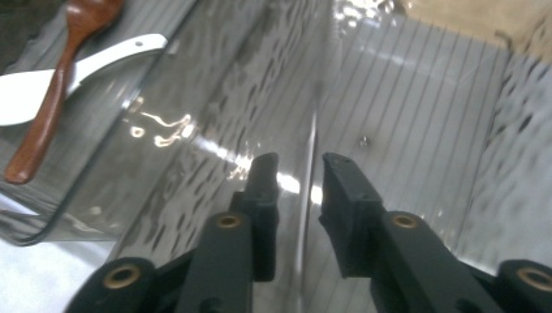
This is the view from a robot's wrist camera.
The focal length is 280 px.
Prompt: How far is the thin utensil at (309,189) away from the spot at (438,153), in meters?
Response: 0.091 m.

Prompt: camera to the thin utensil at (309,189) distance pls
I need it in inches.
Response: 7.3 in.

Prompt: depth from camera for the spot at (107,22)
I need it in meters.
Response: 0.216 m.

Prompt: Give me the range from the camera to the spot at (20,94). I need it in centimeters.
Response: 19.2 cm.

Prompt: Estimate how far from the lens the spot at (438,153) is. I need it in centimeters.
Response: 19.0 cm.

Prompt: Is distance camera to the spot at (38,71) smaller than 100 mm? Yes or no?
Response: No.

